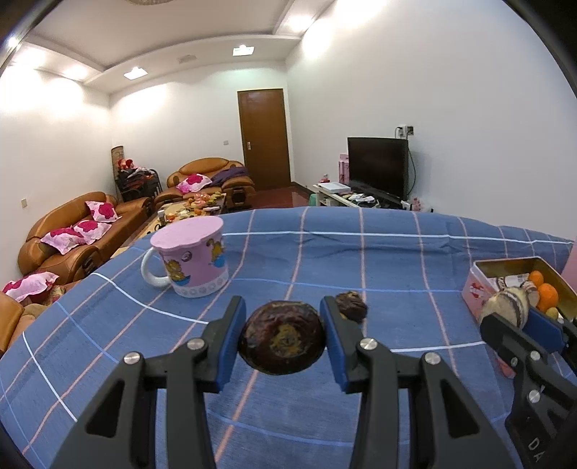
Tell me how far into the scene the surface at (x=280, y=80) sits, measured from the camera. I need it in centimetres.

349.8 centimetres.

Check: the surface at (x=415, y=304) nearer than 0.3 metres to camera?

Yep.

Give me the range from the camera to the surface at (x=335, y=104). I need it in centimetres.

218.2 centimetres.

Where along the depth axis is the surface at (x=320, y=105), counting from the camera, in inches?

100.7 inches.

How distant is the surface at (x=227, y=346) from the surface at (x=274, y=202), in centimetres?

355.8 centimetres.

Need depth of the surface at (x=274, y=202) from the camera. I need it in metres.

3.556 metres.

